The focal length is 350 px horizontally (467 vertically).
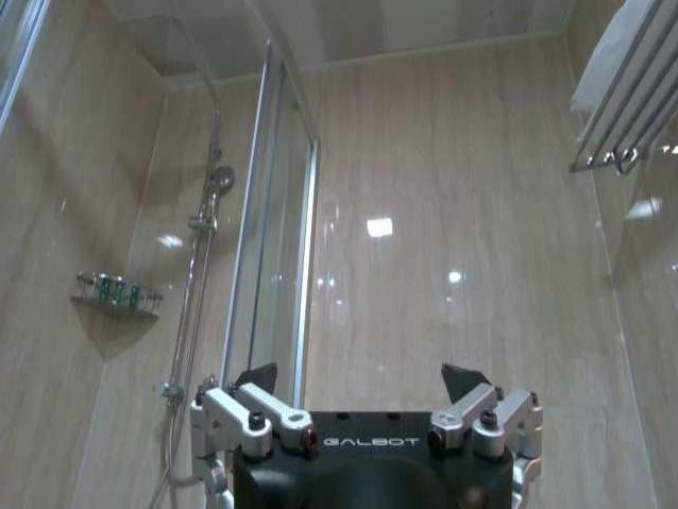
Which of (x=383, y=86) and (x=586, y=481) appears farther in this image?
(x=383, y=86)

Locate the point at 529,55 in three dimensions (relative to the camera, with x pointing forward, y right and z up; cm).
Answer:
(141.0, 78.8, 61.6)

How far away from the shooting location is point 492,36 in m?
1.454

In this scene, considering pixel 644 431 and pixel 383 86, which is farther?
pixel 383 86

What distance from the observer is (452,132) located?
138.0cm

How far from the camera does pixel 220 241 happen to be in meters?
1.439

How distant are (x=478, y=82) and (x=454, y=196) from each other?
0.418 m

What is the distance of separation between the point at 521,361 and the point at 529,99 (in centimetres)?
78.3

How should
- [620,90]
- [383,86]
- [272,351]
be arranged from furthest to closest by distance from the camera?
[383,86]
[272,351]
[620,90]

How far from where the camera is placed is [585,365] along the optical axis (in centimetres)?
104.2

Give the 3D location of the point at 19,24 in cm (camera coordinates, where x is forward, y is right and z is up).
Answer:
(79.7, -73.2, 39.4)

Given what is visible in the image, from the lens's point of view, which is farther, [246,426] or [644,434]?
[644,434]

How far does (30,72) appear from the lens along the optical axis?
1.136m

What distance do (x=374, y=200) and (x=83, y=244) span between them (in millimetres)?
1113

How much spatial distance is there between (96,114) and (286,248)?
895 mm

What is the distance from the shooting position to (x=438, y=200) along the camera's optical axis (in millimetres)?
1306

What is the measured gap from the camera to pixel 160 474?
1.186 metres

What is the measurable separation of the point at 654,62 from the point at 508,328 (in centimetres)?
64.1

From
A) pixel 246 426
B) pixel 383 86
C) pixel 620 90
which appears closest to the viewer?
pixel 246 426

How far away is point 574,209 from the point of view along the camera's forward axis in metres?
1.183

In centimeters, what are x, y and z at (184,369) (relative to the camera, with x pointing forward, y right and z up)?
(129.5, -58.5, -32.5)

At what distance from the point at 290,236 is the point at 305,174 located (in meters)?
0.252

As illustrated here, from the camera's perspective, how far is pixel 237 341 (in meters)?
0.869
